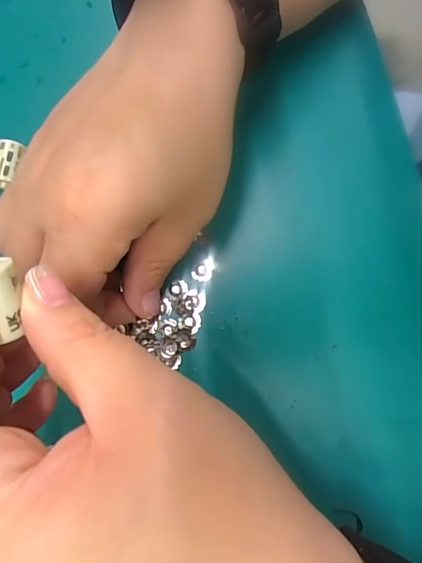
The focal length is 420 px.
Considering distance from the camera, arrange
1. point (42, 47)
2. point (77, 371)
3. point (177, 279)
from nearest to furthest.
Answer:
point (77, 371)
point (177, 279)
point (42, 47)

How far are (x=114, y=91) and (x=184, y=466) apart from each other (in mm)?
124

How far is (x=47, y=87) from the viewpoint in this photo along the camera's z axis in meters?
0.227

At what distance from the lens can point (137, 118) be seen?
5.54 inches

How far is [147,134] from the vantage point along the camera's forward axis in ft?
0.460

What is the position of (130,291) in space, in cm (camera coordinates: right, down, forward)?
(-3.4, 0.3, 18.5)

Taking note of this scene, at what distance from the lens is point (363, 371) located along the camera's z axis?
23.9 cm

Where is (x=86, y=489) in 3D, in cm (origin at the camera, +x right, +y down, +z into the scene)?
(-2.6, 4.3, 9.5)

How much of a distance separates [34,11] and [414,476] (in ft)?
1.041

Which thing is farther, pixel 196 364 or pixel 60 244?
pixel 196 364

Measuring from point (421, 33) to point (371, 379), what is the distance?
79.3 centimetres

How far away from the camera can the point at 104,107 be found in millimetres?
148

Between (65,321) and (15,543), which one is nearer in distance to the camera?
(15,543)

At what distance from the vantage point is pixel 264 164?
226mm

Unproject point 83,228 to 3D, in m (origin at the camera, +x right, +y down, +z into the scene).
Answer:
(-0.043, -0.019, 0.145)

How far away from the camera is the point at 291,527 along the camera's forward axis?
0.343 feet

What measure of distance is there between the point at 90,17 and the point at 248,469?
24.6 centimetres

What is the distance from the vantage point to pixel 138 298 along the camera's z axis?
0.615 ft

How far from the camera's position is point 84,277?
0.155m

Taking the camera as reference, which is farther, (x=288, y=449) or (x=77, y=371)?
(x=288, y=449)

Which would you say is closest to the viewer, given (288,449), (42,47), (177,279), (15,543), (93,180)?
(15,543)

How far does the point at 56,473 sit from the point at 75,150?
0.099m
